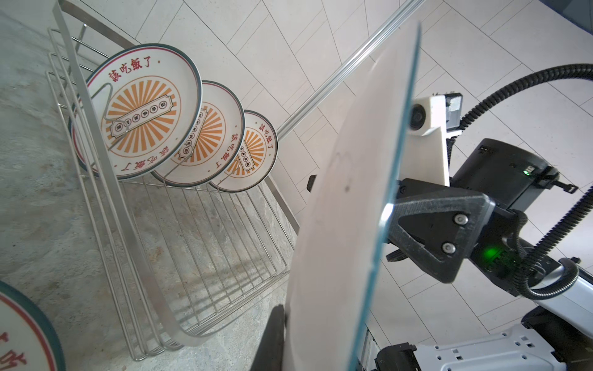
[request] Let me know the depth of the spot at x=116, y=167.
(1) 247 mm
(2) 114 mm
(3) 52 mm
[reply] 1
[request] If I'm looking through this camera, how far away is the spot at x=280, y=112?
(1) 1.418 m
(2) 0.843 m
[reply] 2
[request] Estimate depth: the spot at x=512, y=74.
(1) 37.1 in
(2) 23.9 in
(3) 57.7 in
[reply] 2
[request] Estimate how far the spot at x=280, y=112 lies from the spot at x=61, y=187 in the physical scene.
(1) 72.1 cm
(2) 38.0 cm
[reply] 1
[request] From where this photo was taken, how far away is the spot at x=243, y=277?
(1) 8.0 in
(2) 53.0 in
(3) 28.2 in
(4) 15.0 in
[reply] 4
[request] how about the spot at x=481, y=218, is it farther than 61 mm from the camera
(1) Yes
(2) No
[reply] 1
